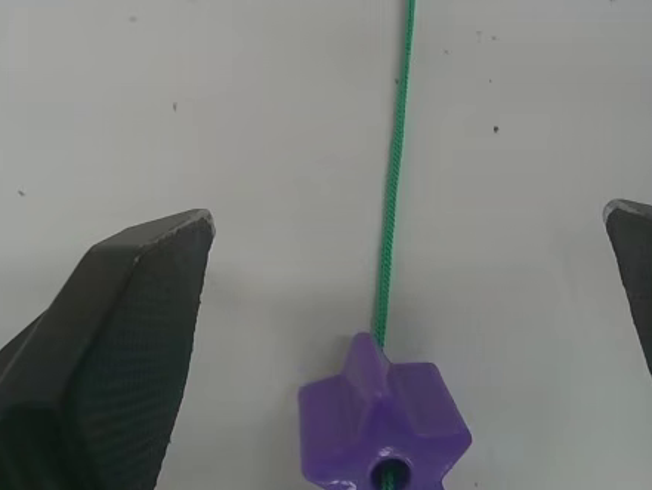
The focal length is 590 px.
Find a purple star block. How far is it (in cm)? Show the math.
Pixel: (379, 413)
Edge pixels: (300, 430), (467, 430)
Span in pixels = 467 - 300 = 167 px
True span ≈ 3.4 cm
Distance from the camera = focal length · true span / span in pixels = 590 · 3.4 / 167 = 12.0 cm
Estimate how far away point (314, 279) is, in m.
0.14
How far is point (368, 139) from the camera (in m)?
0.15
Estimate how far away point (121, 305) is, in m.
0.07
